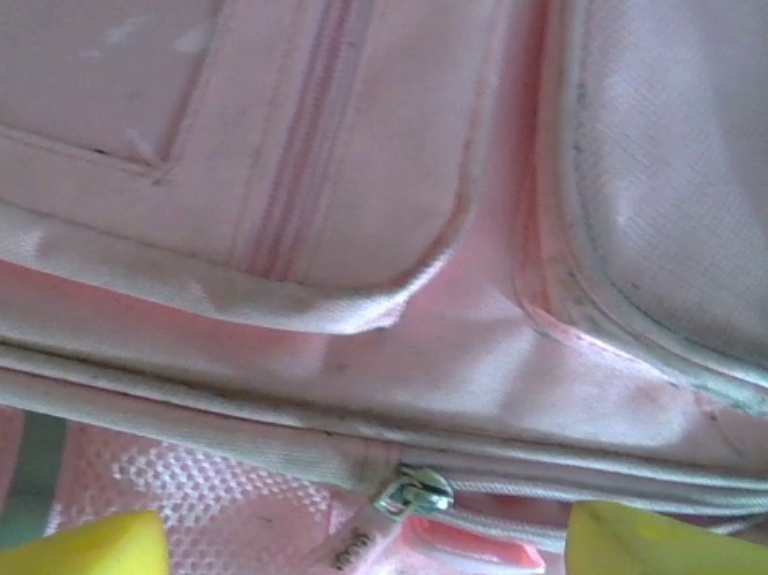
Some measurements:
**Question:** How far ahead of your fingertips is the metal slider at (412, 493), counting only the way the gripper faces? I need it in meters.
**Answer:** 0.035 meters.

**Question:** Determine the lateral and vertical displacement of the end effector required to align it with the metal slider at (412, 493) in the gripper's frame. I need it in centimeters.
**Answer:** Right: 1.0 centimeters / down: 2.3 centimeters.

